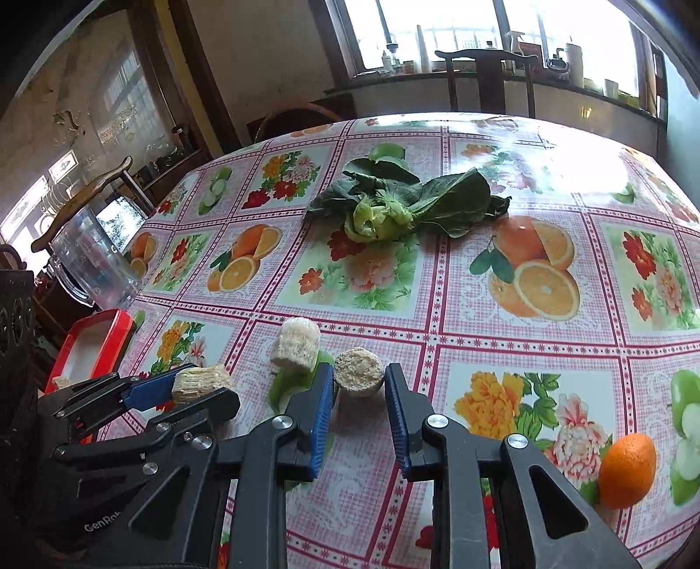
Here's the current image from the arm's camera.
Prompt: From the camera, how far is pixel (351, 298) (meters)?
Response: 0.175 m.

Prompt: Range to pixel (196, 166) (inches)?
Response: 46.8 in.

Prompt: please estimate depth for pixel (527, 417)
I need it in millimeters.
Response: 100 mm.

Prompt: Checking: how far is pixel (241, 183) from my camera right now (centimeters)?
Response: 31.4 cm.

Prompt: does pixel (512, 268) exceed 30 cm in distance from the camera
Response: Nope.

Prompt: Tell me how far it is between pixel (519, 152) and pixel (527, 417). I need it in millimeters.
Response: 254 mm.

